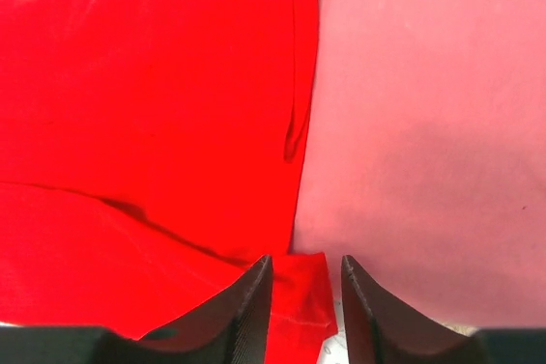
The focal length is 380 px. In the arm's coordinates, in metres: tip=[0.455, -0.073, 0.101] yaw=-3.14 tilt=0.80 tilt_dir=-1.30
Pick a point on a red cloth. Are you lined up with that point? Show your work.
Red cloth: pixel (156, 97)
Where the gripper would land if it went straight down: (335, 240)
Offset right in the picture ≈ -0.114 m
Offset up in the picture ≈ 0.081 m
Picture right, in the arm's axes = (cos(yaw), sin(yaw)) = (cos(-3.14), sin(-3.14)) = (-1.000, -0.002)
Picture up, in the arm's axes = (-sin(yaw), cos(yaw)) = (0.002, -1.000)
Move = offset right · picture right + offset up · picture up = -0.114 · (-1.000, -0.002) + 0.081 · (0.002, -1.000) = (0.114, -0.081) m
Target = tip + move = (0.455, -0.073) + (0.114, -0.081) = (0.569, -0.154) m
Distance to move = √(0.114² + (-0.081)²) = 0.140 m
Lined up (within 0.02 m)? 0.140 ≥ 0.02, so no
